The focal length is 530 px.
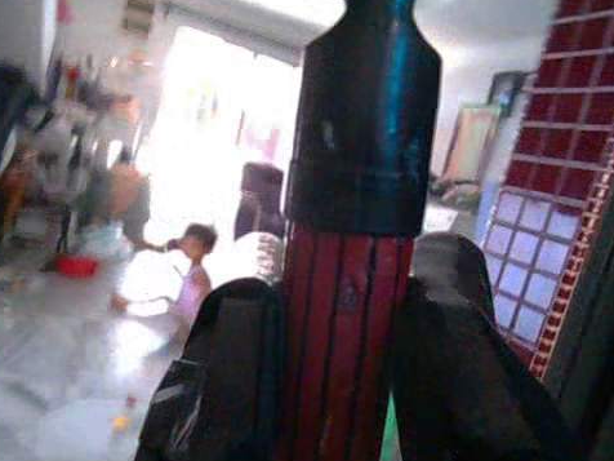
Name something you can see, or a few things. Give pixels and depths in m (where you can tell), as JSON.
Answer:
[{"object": "small person", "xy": [196, 266]}, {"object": "red handle", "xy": [338, 382], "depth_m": 0.083}]

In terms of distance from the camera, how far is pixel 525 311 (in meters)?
0.72

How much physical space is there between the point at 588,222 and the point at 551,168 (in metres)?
0.10

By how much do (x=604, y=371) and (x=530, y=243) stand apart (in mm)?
193

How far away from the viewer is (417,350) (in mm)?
78

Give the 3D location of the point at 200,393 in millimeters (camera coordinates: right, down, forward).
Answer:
(-14, 21, 68)

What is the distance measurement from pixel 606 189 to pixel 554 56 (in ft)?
0.78

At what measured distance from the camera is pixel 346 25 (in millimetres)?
77

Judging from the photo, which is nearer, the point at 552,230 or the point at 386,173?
the point at 386,173

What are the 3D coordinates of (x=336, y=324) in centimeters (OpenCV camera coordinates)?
(0.5, 1.5, 8.1)

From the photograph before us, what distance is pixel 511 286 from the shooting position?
752 millimetres

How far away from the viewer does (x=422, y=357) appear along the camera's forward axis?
7.6cm

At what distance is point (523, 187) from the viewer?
2.562 feet

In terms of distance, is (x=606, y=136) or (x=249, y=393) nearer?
(x=249, y=393)

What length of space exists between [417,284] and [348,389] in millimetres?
21

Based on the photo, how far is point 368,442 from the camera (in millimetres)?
87

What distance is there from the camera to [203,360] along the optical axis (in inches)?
2.88
